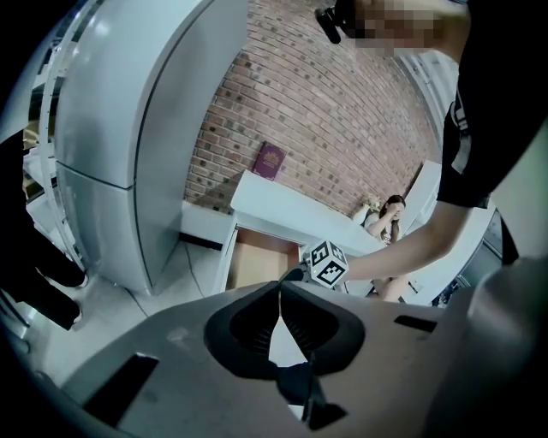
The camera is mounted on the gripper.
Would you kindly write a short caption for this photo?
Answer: A wide-angle gripper view shows a room with a brick wall, a tall grey cabinet and people nearby.
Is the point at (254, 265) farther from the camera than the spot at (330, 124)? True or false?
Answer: false
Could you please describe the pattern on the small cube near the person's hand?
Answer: Black and white blocky squares
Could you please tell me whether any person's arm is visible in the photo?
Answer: Yes, a person's bare forearm reaches in from the right.
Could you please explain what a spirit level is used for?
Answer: A spirit level is used to check whether a surface is perfectly horizontal or vertical.
